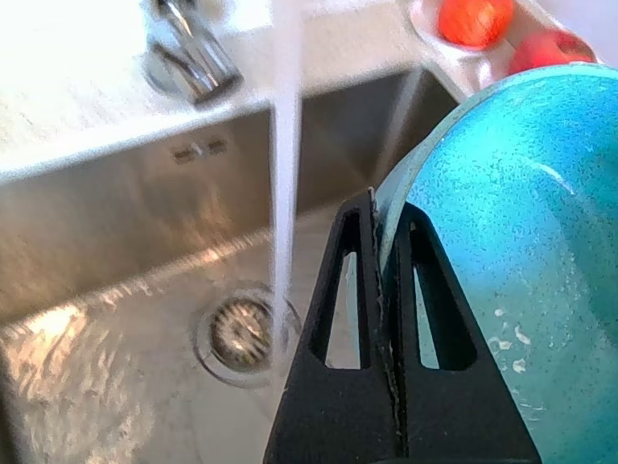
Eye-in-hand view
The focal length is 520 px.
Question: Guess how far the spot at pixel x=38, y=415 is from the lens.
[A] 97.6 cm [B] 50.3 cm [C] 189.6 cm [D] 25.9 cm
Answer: B

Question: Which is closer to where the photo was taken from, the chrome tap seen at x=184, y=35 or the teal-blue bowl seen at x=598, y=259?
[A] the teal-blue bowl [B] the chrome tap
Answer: A

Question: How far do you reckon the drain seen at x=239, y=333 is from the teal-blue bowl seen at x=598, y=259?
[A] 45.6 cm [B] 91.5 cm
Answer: A

